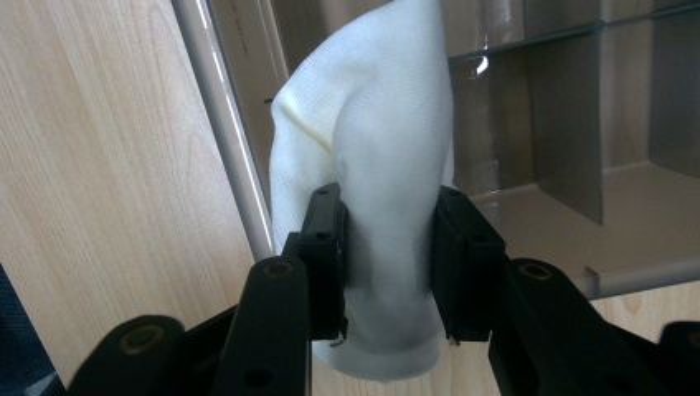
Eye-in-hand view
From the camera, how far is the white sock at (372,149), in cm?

8.4 centimetres

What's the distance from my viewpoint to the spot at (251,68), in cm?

11.4 centimetres

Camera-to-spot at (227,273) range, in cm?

20.1 centimetres

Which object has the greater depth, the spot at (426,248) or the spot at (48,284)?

The spot at (48,284)

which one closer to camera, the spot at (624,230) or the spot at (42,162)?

The spot at (624,230)

